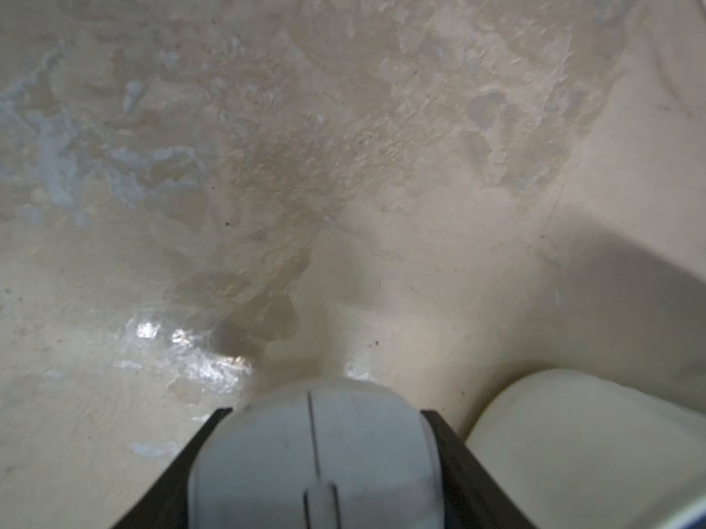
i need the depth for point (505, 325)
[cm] 14.5 cm.
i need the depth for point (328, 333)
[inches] 4.7 in.
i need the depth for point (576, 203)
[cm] 13.5 cm.
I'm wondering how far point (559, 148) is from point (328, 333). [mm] 116 mm.
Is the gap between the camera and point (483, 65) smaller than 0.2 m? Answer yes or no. Yes.
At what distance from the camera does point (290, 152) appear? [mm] 97 mm.
